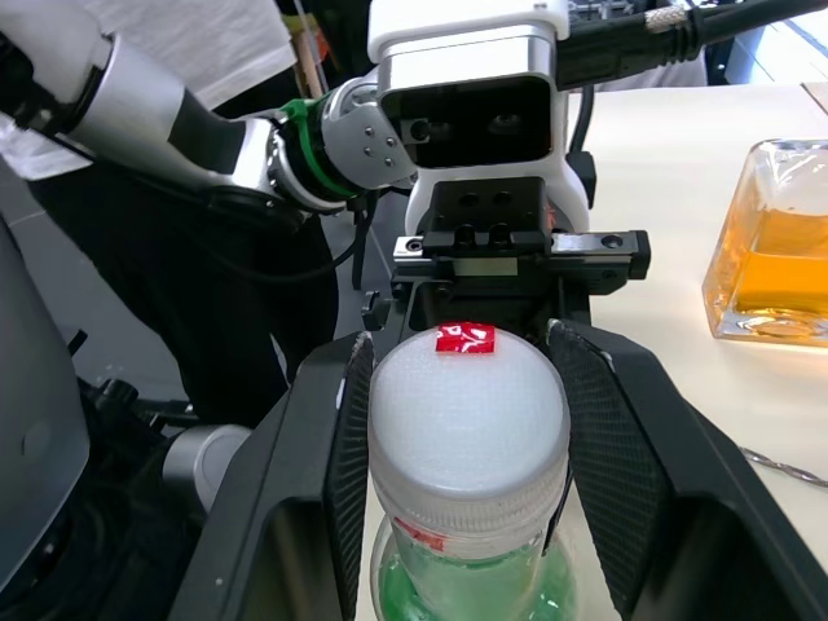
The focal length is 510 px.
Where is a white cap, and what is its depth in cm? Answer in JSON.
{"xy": [470, 427], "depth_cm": 8.3}
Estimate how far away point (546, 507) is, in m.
0.085
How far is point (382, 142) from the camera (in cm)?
24.2
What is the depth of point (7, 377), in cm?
24.2
